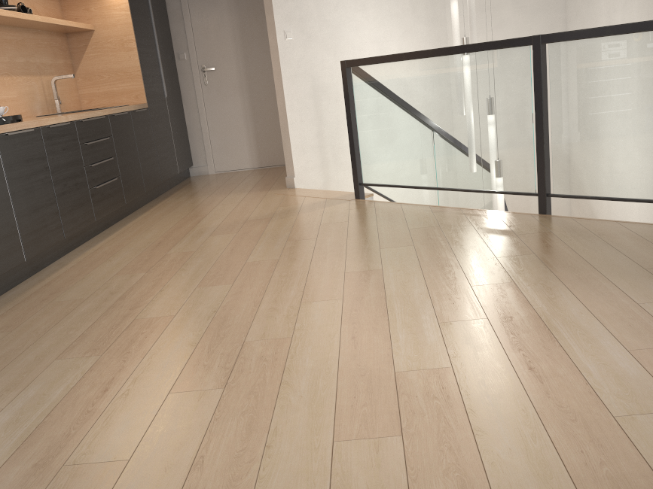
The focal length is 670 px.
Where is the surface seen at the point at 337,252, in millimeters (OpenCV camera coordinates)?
(61, 42, 3561)

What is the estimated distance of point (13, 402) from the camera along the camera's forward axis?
7.25 ft

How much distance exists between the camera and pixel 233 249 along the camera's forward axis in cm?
390

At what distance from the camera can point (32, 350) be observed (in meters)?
2.67

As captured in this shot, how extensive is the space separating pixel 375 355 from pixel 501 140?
2182mm

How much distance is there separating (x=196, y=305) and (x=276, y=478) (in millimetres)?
1464

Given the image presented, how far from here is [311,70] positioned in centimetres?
577

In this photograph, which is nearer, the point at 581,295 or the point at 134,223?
the point at 581,295

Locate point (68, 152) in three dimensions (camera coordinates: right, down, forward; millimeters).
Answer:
(-1663, -596, 4372)

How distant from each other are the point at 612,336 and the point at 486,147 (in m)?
2.11

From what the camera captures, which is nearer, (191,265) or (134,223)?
(191,265)

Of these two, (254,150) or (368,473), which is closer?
(368,473)

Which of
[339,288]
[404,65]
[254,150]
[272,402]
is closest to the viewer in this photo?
[272,402]

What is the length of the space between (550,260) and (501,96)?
1296 mm

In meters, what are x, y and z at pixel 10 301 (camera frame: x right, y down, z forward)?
(-1.58, 0.28, 3.39)

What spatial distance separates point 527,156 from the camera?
12.6 ft

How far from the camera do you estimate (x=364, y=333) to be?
242 centimetres

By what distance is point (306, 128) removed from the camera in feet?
19.0

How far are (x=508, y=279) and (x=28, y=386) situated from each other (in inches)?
74.4

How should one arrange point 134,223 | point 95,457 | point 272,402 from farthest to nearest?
point 134,223
point 272,402
point 95,457

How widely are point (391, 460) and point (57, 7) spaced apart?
18.0 ft

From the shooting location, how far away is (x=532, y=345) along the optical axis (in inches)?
84.5

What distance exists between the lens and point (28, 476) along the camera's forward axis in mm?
1756
